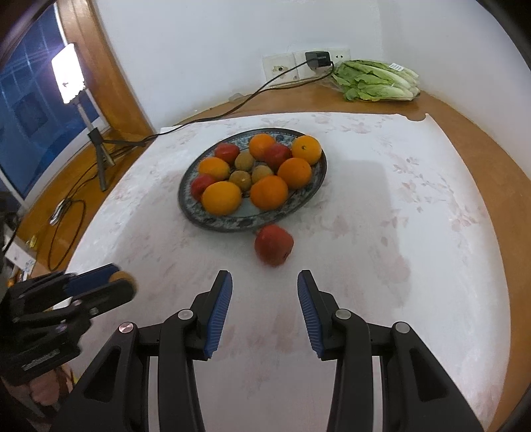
1. Suppose a lens blur is added that grows stronger with distance from the camera. Which of the red apple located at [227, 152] or the red fruit located at [273, 243] would be more blurred?
1: the red fruit
2: the red apple
2: the red apple
2. A robot reported the red apple as the more distant object compared with the red fruit located at [273, 243]. Was that report accurate?
1: yes
2: no
1: yes
